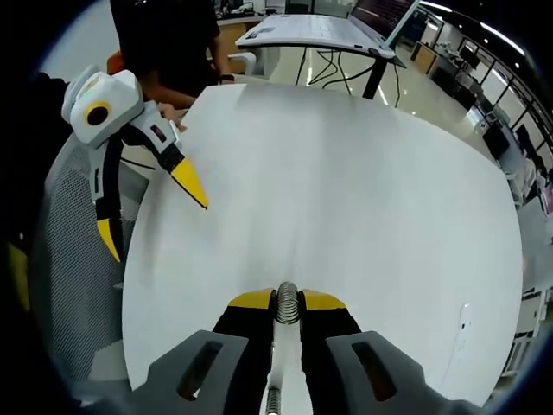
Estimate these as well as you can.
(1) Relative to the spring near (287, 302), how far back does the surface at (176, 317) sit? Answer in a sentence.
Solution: The surface at (176, 317) is farther by 7.3 centimeters.
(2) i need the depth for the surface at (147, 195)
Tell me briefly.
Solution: Approximately 23.7 centimeters.
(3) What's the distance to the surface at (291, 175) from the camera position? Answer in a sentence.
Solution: The depth is 25.2 centimeters.
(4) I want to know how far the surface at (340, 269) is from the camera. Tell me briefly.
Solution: 20.6 centimeters or so.
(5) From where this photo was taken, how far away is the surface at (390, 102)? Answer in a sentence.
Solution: It's about 152.8 centimeters away.
